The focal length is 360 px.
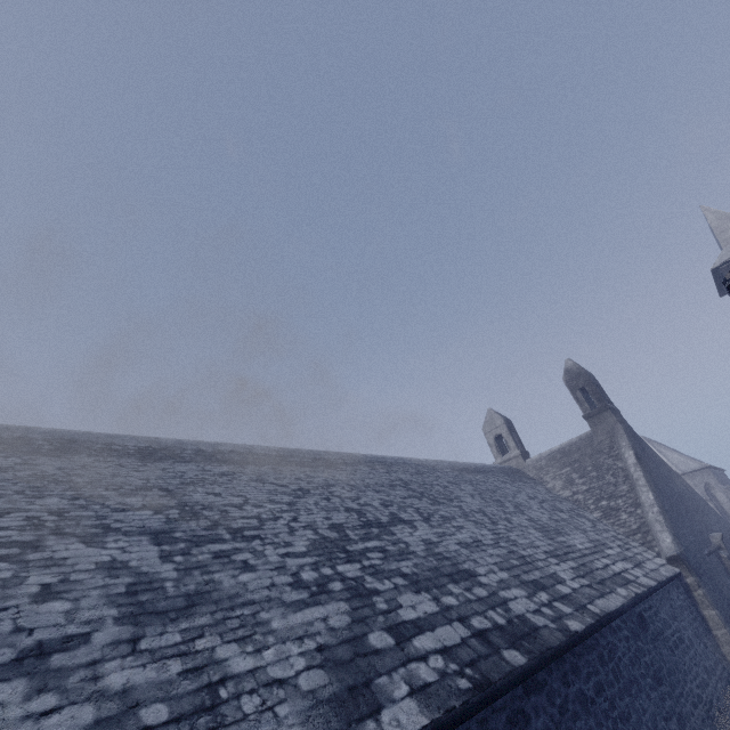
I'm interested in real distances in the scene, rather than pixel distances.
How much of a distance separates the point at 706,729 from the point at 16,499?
13.6 meters

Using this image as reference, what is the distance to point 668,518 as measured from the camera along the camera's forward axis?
1286cm

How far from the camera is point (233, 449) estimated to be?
36.5 ft

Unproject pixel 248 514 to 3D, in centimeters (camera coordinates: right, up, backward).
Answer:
(-235, -302, -735)

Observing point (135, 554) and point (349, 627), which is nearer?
point (349, 627)

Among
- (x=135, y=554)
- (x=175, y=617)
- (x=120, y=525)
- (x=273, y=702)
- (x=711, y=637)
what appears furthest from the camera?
(x=711, y=637)

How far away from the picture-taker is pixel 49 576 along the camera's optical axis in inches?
172

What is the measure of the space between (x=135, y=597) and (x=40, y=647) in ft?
3.31

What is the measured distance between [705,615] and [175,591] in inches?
556

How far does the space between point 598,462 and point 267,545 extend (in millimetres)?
16917

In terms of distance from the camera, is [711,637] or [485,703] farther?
[711,637]

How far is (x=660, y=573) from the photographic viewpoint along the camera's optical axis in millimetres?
10234

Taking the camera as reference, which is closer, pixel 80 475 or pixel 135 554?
pixel 135 554

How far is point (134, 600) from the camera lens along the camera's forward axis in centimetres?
434

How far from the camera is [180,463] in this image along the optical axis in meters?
9.40

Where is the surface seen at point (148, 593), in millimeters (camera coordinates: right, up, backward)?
(-2676, -2832, -4520)

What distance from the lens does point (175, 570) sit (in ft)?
16.7

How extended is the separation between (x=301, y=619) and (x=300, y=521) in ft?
9.68

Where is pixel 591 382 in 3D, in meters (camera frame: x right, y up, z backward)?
(12.09, -0.94, -19.48)

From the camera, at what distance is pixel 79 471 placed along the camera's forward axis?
24.5 ft

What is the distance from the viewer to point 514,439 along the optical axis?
22.9 meters

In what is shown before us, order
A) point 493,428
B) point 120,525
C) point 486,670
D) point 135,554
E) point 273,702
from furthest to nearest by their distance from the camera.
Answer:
point 493,428 → point 120,525 → point 135,554 → point 486,670 → point 273,702

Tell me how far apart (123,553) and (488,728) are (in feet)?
17.1
